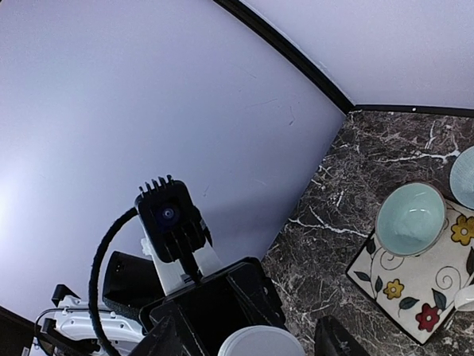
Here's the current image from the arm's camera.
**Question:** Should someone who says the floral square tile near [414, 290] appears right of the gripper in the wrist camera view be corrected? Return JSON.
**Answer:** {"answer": "no"}

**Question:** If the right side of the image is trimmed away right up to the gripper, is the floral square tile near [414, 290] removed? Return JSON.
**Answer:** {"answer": "yes"}

